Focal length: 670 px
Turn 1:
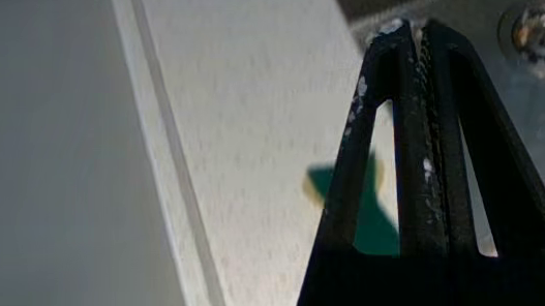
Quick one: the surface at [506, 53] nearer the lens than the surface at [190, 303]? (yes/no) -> No.
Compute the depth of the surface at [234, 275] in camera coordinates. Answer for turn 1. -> 47.3cm.
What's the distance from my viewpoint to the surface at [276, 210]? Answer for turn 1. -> 48.8cm.
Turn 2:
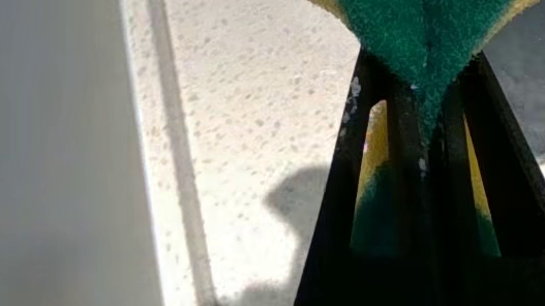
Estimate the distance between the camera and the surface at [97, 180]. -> 28.9cm.
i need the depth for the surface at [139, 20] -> 36.9cm.
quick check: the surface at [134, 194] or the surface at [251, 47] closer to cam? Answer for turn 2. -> The surface at [134, 194].
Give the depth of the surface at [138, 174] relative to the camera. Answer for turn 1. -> 44.2cm.
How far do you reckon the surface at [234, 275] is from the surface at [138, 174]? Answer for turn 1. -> 9.6cm.
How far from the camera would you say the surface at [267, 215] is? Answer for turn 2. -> 37.0cm.
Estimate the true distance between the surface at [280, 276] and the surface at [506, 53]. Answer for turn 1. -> 43.8cm.
